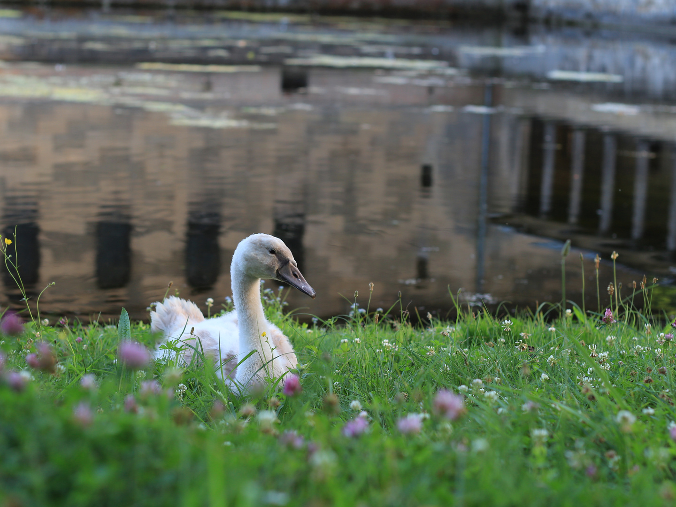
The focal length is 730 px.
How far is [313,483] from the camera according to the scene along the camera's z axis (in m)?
1.92

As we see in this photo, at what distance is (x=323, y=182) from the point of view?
9.71 meters

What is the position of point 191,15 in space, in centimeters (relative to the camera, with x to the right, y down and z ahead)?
(-835, -1357, 4141)

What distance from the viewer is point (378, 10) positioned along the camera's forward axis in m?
48.5

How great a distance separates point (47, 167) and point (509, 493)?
9154 millimetres

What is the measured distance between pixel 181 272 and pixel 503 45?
26.4 meters

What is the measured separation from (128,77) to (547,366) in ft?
52.7

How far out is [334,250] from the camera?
23.5 ft

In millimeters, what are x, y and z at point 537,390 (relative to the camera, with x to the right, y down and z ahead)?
(873, 600, 3180)

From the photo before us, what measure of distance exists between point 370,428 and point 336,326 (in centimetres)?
266

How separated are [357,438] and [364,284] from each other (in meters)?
4.09

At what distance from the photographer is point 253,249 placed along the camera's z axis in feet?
12.4

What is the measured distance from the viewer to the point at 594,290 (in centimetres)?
638

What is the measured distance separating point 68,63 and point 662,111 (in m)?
14.6

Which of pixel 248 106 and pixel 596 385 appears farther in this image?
pixel 248 106

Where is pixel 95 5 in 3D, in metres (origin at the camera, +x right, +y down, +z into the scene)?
(-14.38, -14.72, 43.03)

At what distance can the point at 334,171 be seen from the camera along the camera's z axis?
10.4 m

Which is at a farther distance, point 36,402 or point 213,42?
point 213,42

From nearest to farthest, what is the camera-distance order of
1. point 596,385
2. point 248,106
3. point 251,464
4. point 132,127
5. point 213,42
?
point 251,464
point 596,385
point 132,127
point 248,106
point 213,42

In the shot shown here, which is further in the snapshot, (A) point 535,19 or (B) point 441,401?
(A) point 535,19

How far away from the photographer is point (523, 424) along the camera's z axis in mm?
2689

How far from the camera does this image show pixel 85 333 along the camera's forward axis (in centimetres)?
455

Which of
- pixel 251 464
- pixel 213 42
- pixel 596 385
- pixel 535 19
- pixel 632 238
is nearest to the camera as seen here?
pixel 251 464
